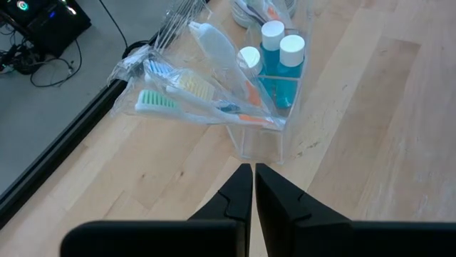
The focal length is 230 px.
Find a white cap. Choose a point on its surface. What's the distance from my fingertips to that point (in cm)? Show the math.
Where the fingertips would meet: at (251, 171), depth ≈ 11.0 cm
White cap: at (292, 43), depth ≈ 21.1 cm
Forward = object depth − fingertip depth = 21.1 − 11.0 = 10.1 cm
Right of the fingertips ≈ 4.7 cm
Down from the fingertips ≈ -9.9 cm
Total distance = √(forward² + right² + down²) = √(10.1² + 4.7² + (-9.9)²) = 14.9 cm
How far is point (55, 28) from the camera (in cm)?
186.7
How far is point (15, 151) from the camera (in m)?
1.53
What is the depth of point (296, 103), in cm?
28.6
